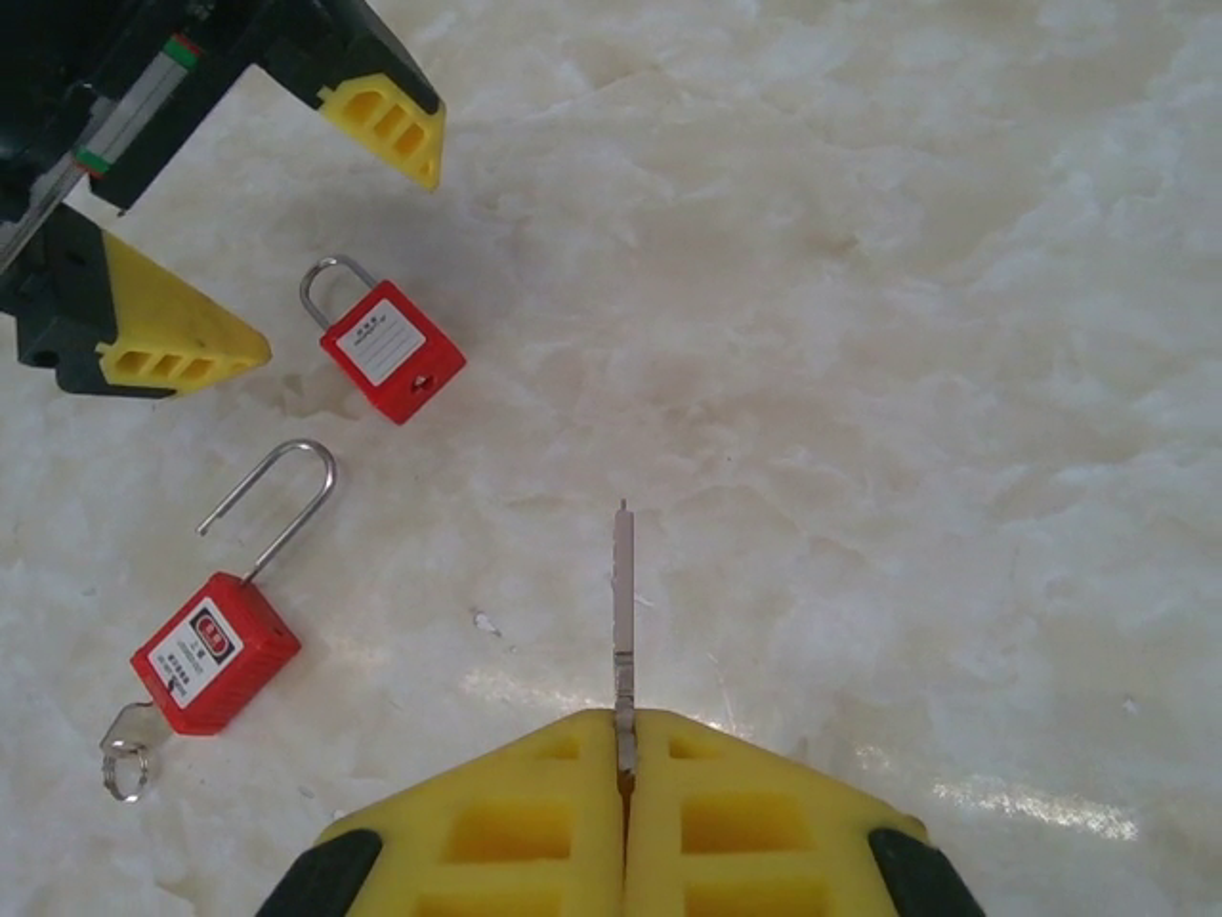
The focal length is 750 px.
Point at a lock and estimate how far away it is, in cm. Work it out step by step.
Pixel: (392, 352)
Edge pixels: (341, 363), (405, 298)
Size in the image = sqrt((405 - 341)^2 + (363 - 298)^2) = 91 px
Physical size ≈ 3.6 cm
Distance = focal length * physical size / size in the image = 750 * 3.6 / 91 = 29.7 cm
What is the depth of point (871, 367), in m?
0.267
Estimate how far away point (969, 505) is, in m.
0.243
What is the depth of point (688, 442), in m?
0.274
